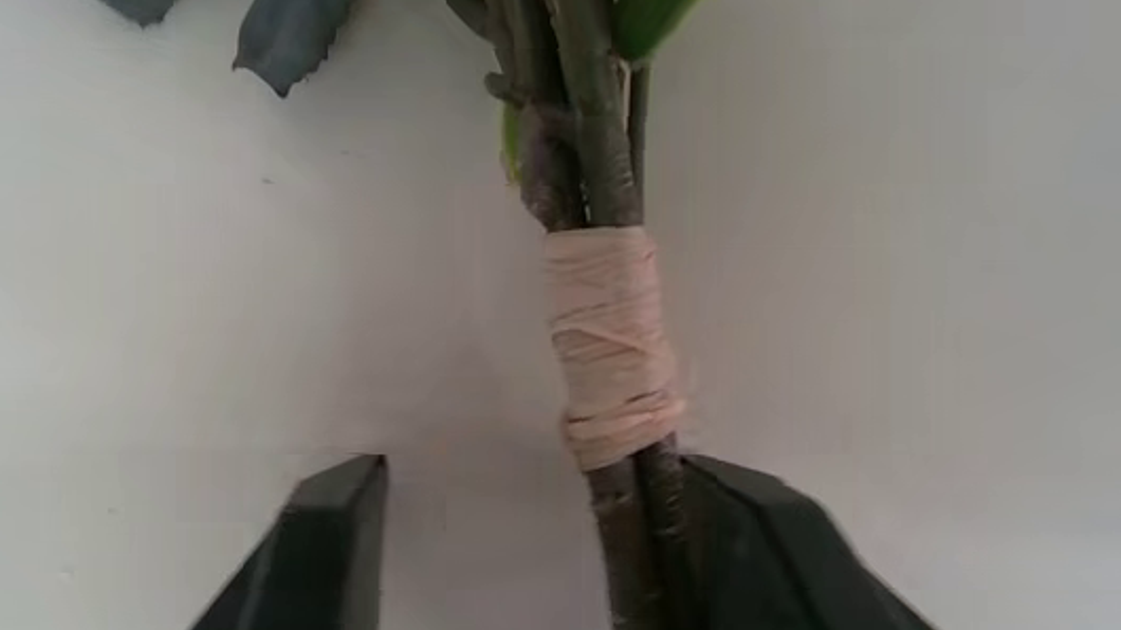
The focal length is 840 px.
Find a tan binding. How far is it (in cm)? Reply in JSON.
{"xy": [610, 347], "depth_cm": 8.8}
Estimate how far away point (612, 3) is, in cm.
8.7
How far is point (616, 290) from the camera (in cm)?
8.7
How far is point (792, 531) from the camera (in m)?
0.076
